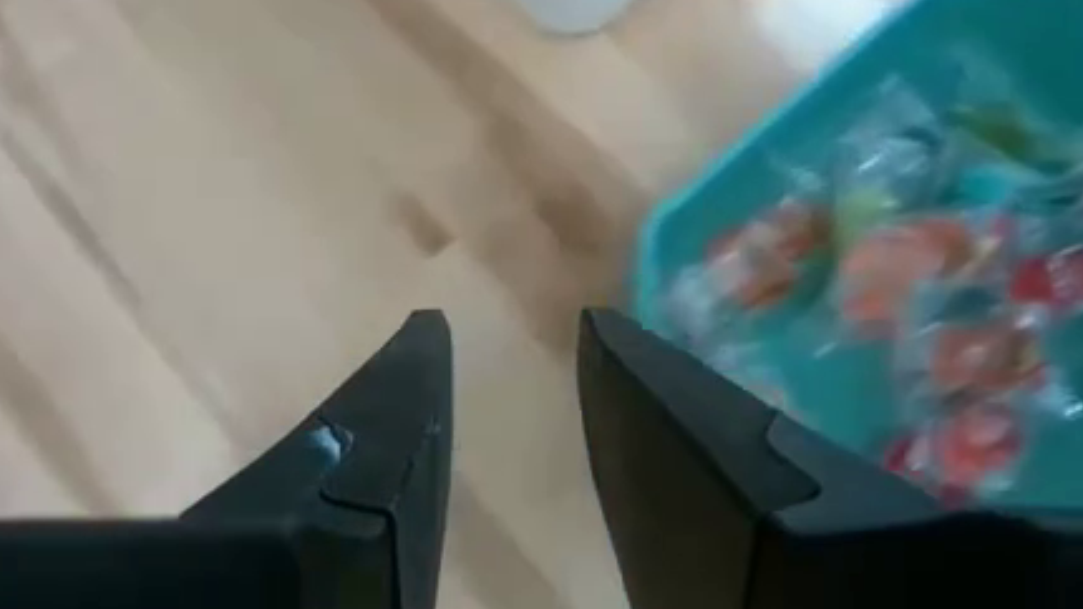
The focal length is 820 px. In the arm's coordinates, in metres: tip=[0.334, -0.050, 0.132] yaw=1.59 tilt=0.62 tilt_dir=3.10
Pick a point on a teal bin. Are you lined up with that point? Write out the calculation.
Teal bin: at (1051, 3)
Where the gripper would land if it went straight down: (471, 397)
Offset right in the image ≈ 0.179 m
Offset up in the image ≈ 0.118 m
Image right, in the arm's axes = (cos(yaw), sin(yaw)) = (cos(1.59), sin(1.59)) = (-0.019, 1.000)
Image up, in the arm's axes = (-sin(yaw), cos(yaw)) = (-1.000, -0.019)
Move = offset right · image right + offset up · image up = 0.179 · (-0.019, 1.000) + 0.118 · (-1.000, -0.019) = (-0.121, 0.177) m
Target = tip + move = (0.334, -0.050) + (-0.121, 0.177) = (0.213, 0.127) m
Distance to move = √((-0.121)² + 0.177²) = 0.214 m
Lined up (within 0.02 m)? 0.214 ≥ 0.02, so no
